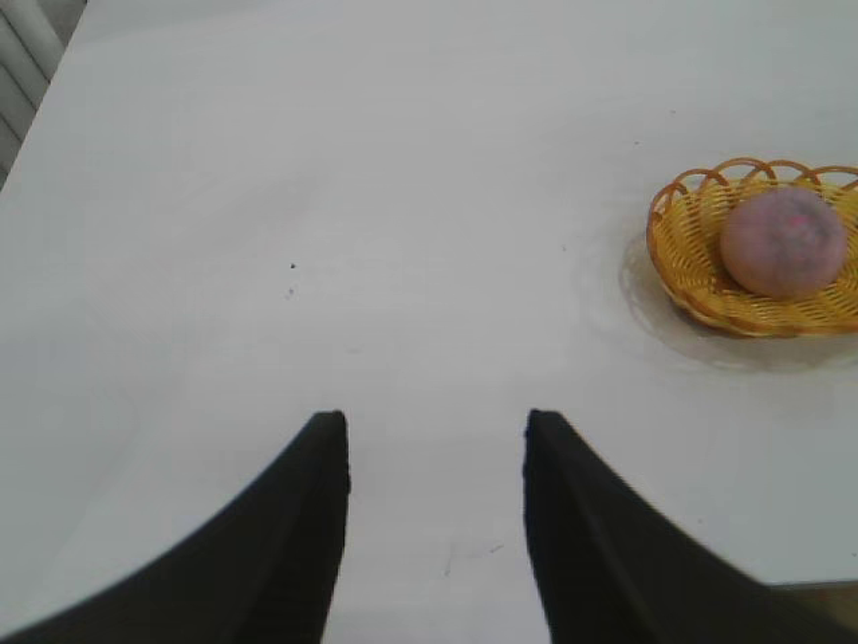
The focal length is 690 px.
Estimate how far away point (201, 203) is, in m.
0.490
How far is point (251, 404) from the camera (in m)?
0.397
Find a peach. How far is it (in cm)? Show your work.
Pixel: (783, 243)
Edge pixels: (783, 187), (783, 298)
Size in the image = 298 - 187 = 111 px
Real size ≈ 6.2 cm
Distance = focal length * real size / size in the image = 690 * 6.2 / 111 = 38.5 cm
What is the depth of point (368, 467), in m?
0.373
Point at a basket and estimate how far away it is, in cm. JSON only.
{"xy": [688, 269], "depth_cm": 39.6}
